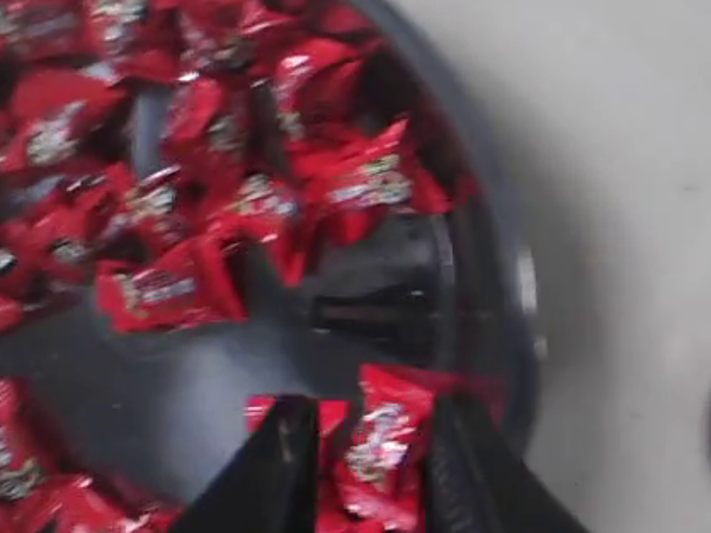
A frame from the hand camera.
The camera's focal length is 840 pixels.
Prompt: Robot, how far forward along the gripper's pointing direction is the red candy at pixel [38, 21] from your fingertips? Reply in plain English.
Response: Along where the gripper points, the separation between its tips and the red candy at pixel [38, 21] is 14.7 cm.

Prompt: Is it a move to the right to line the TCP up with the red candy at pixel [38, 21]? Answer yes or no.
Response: No.

